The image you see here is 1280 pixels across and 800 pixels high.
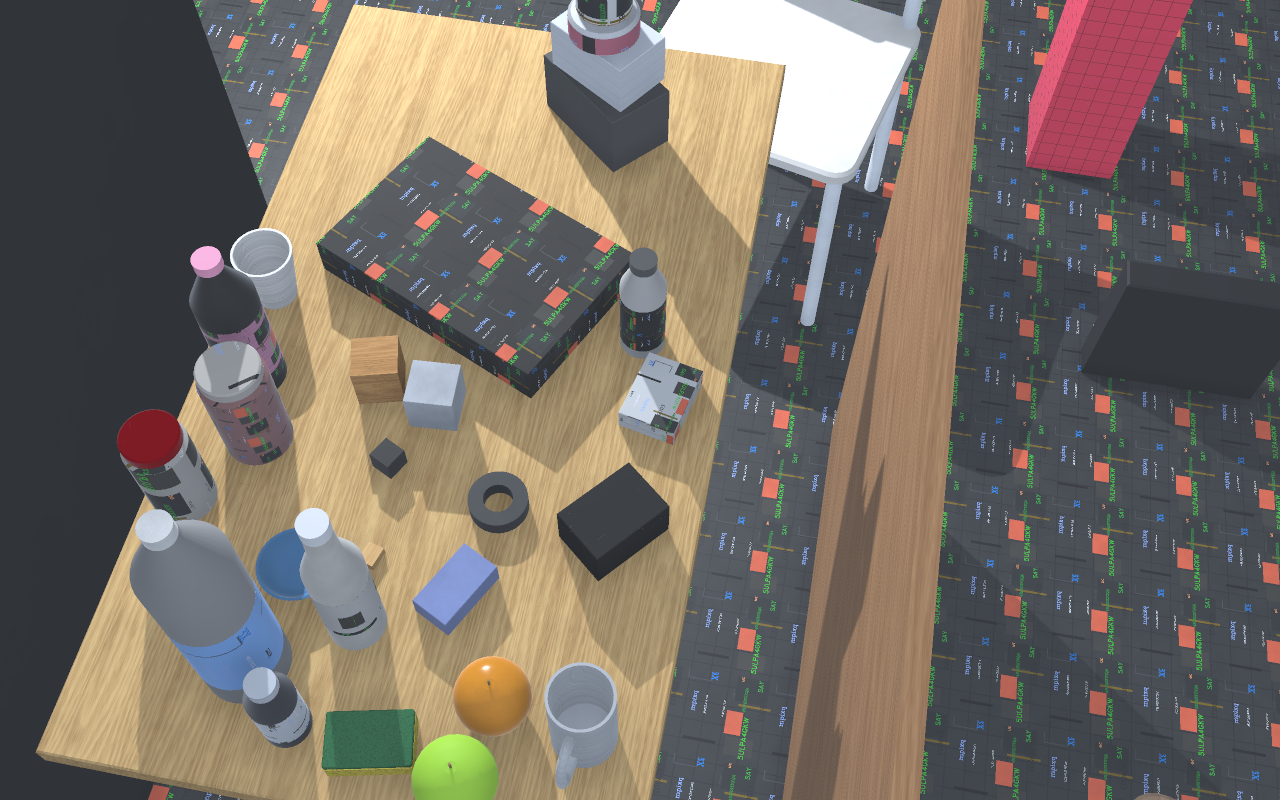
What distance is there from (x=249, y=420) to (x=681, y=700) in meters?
1.136

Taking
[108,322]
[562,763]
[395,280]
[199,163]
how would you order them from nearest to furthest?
[562,763], [395,280], [108,322], [199,163]

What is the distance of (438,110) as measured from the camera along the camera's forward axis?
1.740 m

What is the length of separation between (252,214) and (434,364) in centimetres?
91.2

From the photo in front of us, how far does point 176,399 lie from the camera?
206.8 cm

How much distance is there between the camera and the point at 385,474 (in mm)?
1463

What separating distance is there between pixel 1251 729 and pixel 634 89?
154.2 cm

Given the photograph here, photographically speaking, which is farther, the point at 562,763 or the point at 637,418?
the point at 637,418

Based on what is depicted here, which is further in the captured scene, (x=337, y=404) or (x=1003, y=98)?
(x=1003, y=98)

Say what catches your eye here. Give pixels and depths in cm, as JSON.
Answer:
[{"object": "can", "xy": [603, 35], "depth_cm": 154.4}]

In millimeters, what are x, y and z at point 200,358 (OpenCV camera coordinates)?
(-446, -42, 1369)

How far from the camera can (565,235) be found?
157.2 centimetres

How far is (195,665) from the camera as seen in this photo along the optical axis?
125.3 cm

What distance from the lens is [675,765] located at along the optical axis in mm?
2241

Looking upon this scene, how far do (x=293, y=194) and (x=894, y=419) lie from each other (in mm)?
793

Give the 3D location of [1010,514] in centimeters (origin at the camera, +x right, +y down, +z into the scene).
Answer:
(68.1, 21.1, 248.3)

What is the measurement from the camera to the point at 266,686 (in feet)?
4.003

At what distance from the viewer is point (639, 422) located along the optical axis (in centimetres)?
147.5
